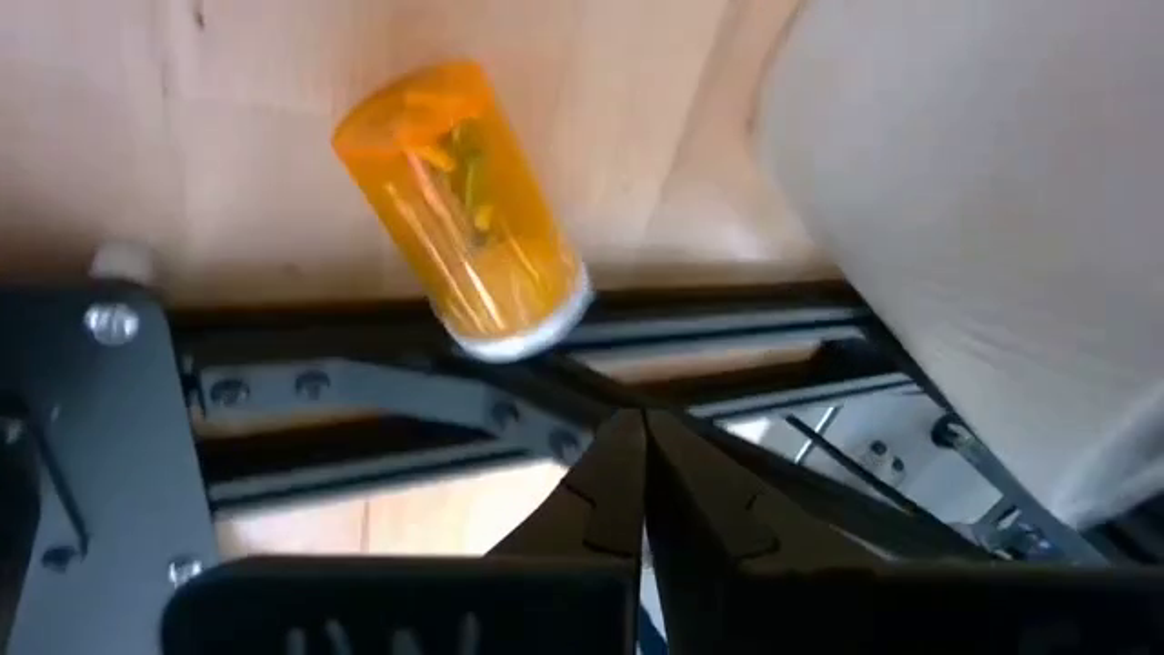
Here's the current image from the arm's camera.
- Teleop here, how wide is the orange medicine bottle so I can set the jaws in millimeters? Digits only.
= 43
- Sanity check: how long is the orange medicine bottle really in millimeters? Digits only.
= 80
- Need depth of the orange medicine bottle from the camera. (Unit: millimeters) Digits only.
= 149
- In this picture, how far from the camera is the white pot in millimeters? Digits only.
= 150
